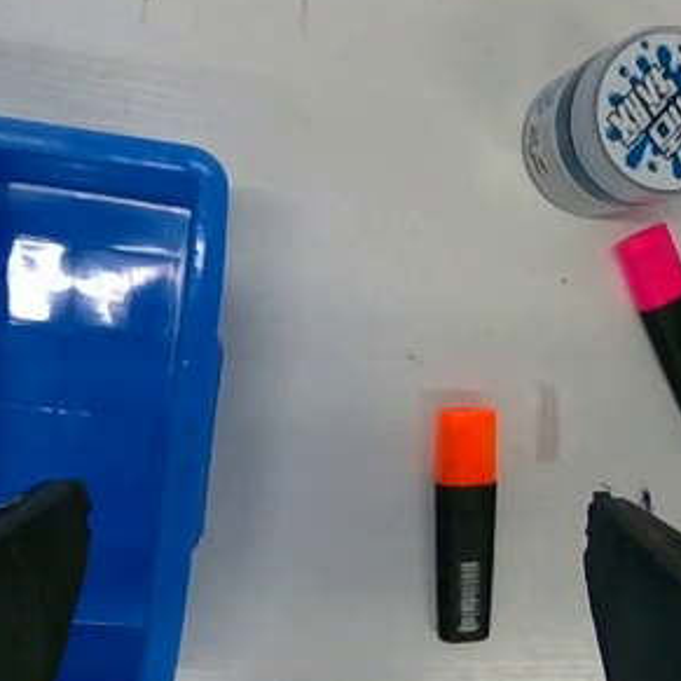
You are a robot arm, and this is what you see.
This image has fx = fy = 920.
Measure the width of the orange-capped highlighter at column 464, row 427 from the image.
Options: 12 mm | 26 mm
26 mm
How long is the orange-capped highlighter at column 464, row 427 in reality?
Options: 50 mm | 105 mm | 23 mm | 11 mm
105 mm
